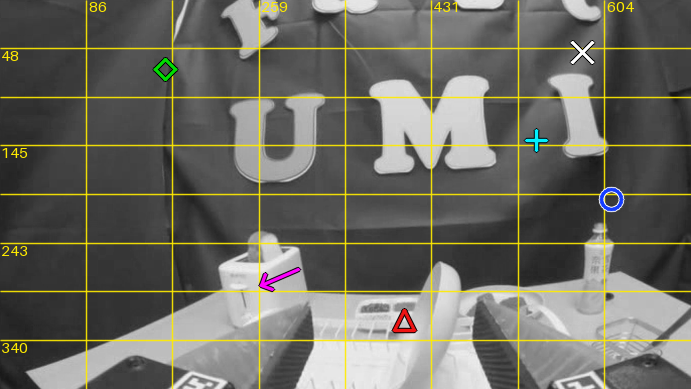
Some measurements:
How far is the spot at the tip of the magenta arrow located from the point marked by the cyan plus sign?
About 32.5 in.
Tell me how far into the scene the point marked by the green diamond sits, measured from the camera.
About 38.8 in.
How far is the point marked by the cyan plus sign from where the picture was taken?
About 31.6 in.
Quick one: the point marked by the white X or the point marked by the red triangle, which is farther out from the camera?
The point marked by the white X.
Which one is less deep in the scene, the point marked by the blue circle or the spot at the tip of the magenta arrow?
The spot at the tip of the magenta arrow.
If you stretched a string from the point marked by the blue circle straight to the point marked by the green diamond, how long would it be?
About 63.1 in.
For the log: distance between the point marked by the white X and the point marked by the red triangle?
About 41.2 in.
